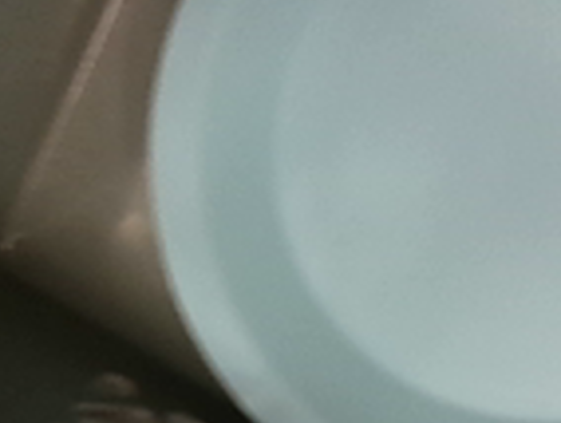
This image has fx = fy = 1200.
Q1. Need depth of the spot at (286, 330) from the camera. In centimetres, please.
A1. That's 27.2 centimetres.

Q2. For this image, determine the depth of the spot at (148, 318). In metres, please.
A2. I'd say 0.285 metres.

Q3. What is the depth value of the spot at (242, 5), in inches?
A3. 10.2 inches or so.

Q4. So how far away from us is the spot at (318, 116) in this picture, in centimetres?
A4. Looks like 26.8 centimetres.

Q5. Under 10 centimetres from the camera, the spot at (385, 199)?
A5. no

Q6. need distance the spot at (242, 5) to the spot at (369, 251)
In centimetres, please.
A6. It comes to 6.0 centimetres.

